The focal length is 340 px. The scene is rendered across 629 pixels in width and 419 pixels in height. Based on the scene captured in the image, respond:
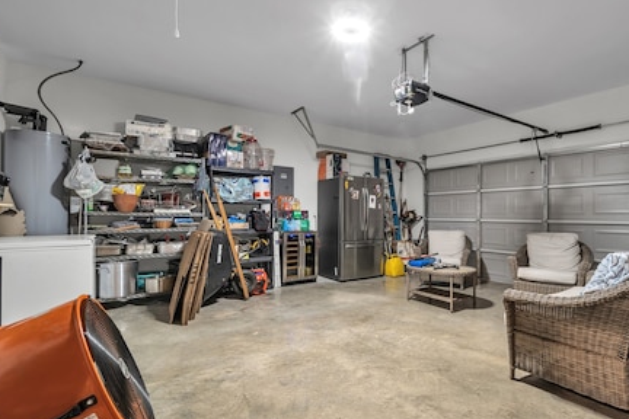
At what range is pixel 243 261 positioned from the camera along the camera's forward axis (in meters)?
5.14

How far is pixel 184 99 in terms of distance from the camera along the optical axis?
5243 mm

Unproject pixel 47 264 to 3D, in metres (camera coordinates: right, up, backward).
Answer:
(-1.86, -0.41, -2.83)

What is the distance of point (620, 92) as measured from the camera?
151 inches

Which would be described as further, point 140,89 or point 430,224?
point 430,224

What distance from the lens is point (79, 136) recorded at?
466cm

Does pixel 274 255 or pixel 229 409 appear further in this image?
pixel 274 255

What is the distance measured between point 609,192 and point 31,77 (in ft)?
23.2

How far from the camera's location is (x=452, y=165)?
6.13 m

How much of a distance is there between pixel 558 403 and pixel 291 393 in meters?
1.58

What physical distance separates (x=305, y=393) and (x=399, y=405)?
589 mm

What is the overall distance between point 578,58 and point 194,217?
4.93 m

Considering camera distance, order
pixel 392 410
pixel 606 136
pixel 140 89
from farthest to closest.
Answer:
pixel 140 89, pixel 606 136, pixel 392 410

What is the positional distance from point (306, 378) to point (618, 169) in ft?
15.0

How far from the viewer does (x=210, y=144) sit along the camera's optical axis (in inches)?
194

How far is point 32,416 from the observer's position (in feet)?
3.24

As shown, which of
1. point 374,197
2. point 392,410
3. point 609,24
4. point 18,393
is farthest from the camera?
point 374,197

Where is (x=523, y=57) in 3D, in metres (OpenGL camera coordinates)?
(2.21, 1.60, -3.31)

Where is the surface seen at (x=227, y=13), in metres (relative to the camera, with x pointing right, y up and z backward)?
(-0.66, 1.60, -3.06)

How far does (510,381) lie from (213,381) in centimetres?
195

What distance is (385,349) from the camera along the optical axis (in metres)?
2.67

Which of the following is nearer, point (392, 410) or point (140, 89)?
point (392, 410)

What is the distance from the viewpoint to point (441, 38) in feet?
10.1
